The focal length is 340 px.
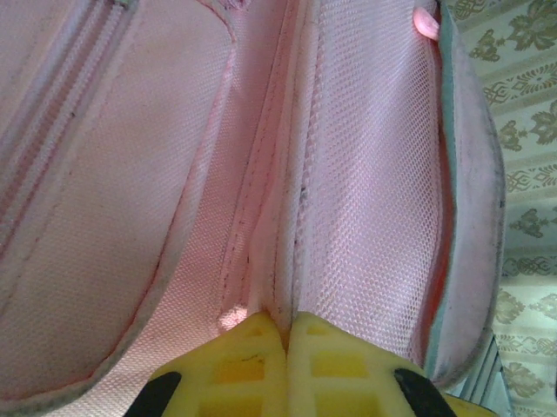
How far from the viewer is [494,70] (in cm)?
51.1

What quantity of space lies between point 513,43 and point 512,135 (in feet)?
0.44

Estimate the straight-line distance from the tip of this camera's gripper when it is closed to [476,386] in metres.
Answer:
0.55

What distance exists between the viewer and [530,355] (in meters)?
0.57

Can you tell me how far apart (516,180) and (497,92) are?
0.457 feet

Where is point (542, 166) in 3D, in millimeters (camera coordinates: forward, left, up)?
(499, -389, 64)

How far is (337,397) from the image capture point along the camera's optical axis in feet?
0.19

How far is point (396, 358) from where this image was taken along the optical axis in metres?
0.07

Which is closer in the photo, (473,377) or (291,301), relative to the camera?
(291,301)

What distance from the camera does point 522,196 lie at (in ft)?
1.72

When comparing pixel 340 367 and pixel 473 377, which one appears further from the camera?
pixel 473 377

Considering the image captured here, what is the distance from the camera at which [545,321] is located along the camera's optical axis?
543 mm

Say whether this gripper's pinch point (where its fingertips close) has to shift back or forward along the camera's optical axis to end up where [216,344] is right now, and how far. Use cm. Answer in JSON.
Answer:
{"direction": "back", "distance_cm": 1.9}

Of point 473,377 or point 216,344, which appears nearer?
point 216,344

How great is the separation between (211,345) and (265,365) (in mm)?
14

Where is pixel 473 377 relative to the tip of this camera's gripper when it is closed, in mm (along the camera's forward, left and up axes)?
(405, -284, -217)

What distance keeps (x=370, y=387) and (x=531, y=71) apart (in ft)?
1.95

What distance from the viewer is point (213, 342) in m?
0.07

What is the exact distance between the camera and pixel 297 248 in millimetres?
93

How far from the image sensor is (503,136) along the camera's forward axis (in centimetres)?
52.4

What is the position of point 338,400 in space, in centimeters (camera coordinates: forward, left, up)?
(5.9, -1.0, -3.4)

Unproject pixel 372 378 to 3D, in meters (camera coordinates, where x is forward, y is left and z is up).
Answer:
(0.061, -0.016, -0.031)

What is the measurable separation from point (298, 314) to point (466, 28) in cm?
60.4

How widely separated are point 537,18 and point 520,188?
239 millimetres

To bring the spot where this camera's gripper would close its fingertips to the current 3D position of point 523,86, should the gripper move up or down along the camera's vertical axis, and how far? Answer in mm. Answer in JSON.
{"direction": "up", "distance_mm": 215}
